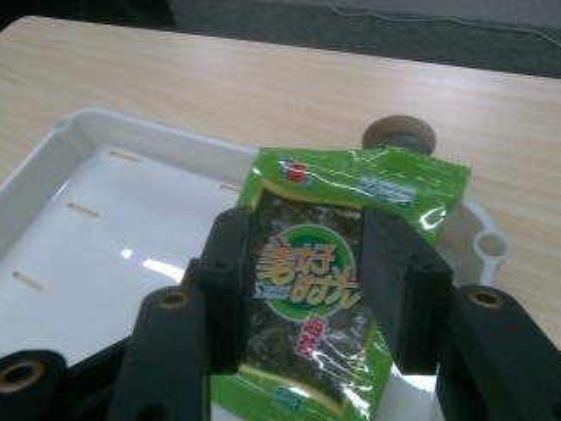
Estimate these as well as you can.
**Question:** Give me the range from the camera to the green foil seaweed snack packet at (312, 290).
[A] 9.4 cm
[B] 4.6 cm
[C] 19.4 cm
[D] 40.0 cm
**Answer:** [C] 19.4 cm

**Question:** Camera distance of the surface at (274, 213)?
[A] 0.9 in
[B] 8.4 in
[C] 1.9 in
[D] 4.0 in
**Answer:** [B] 8.4 in

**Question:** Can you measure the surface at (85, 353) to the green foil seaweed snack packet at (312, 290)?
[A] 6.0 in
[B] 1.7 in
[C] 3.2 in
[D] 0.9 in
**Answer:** [A] 6.0 in

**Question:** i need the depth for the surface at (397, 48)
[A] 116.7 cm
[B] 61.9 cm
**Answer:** [A] 116.7 cm

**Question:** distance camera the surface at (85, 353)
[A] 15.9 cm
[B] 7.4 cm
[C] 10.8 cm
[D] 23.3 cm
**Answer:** [D] 23.3 cm

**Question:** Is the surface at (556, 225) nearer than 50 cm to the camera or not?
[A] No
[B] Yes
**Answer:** [B] Yes

